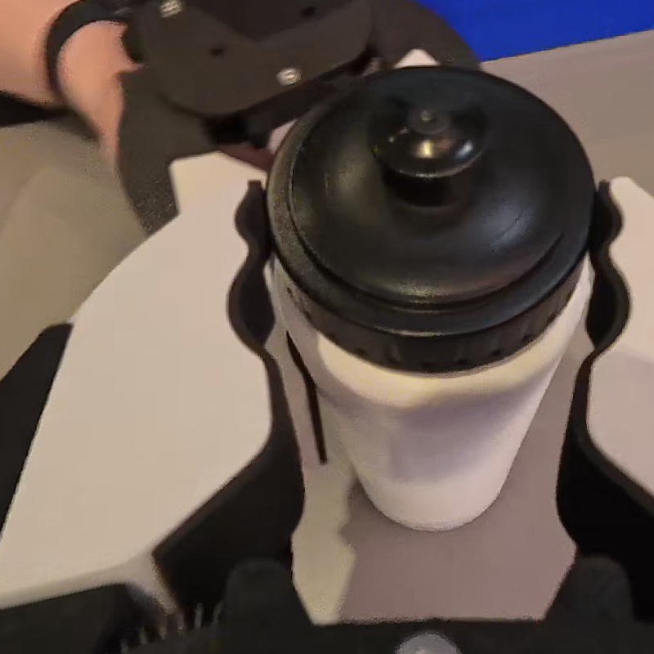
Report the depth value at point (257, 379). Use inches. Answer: 3.4 inches.
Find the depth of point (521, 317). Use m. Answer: 0.115 meters.
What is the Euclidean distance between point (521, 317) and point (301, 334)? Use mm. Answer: 47 millimeters.
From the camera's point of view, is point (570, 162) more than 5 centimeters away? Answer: Yes.
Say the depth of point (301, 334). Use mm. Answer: 140 millimeters.
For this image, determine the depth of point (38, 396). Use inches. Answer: 3.5 inches.
